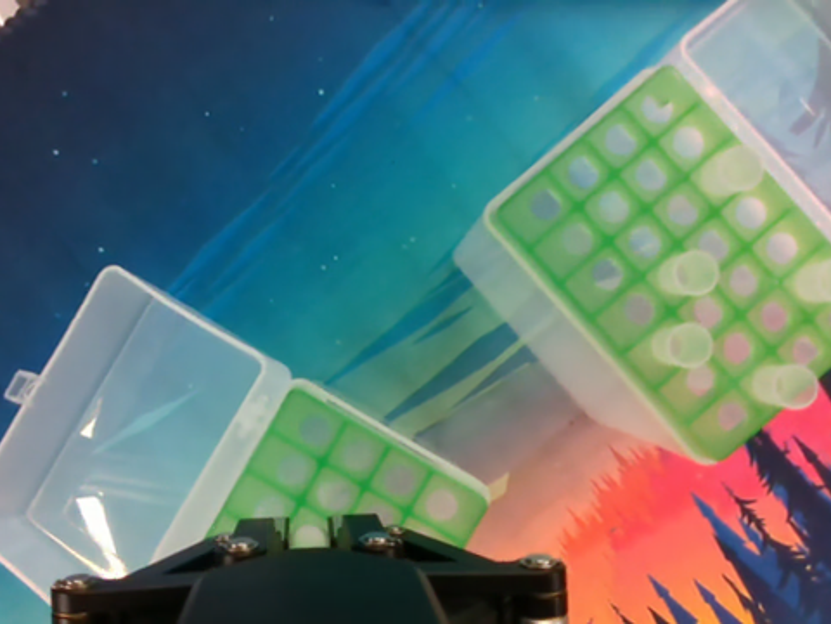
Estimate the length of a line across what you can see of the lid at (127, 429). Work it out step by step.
True span ≈ 15.6 cm
Opposite edges: (33, 587), (196, 315)
Span in pixels = √((196 − 33)² + (587 − 315)²) = 317 px
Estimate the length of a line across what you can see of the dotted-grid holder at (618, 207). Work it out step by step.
True span ≈ 10.7 cm
Opposite edges: (576, 141), (774, 364)
Span in pixels = √((774 − 576)² + (364 − 141)²) = 298 px
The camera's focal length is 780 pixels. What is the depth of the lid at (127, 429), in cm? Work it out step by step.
Distance from the camera = focal length × true span ÷ span in pixels = 780 × 15.6 ÷ 317 = 38.4 cm
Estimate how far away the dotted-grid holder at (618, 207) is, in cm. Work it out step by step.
Distance from the camera = focal length × true span ÷ span in pixels = 780 × 10.7 ÷ 298 = 28.0 cm
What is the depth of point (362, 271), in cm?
42.2
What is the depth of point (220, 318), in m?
0.423
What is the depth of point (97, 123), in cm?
42.9
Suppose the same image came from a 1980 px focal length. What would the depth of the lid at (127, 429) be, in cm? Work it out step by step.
Distance from the camera = focal length × true span ÷ span in pixels = 1980 × 15.6 ÷ 317 = 97.4 cm
